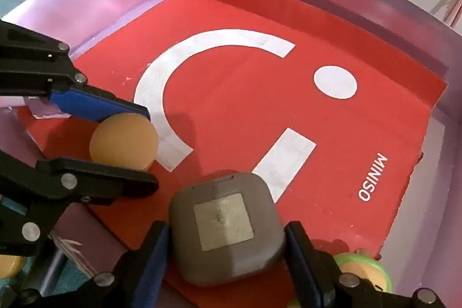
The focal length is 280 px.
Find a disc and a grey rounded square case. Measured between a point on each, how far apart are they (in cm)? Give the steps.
Disc: pixel (124, 144), depth ≈ 13.5 cm
Grey rounded square case: pixel (228, 228), depth ≈ 11.2 cm
Gap across the image ≈ 6.5 cm
Depth gap = 13.5 - 11.2 = 2.3 cm
Distance = sqrt(gap across the image^2 + depth gap^2) = sqrt(6.5^2 + 2.3^2) = 6.9 cm
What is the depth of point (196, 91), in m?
0.18
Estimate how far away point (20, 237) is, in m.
0.07
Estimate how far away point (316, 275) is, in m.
0.08
